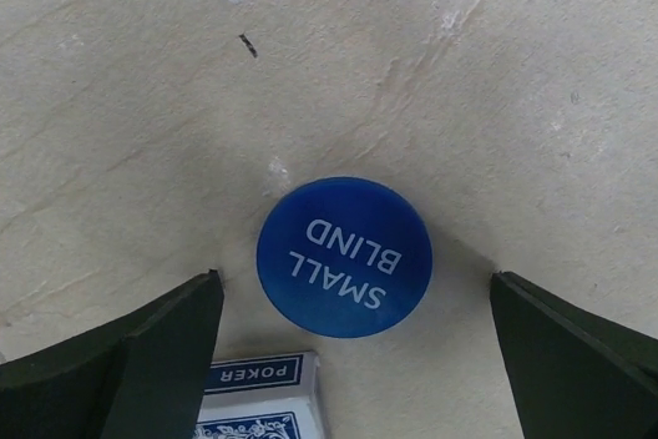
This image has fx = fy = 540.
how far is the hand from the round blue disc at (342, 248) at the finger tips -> 0.9 cm
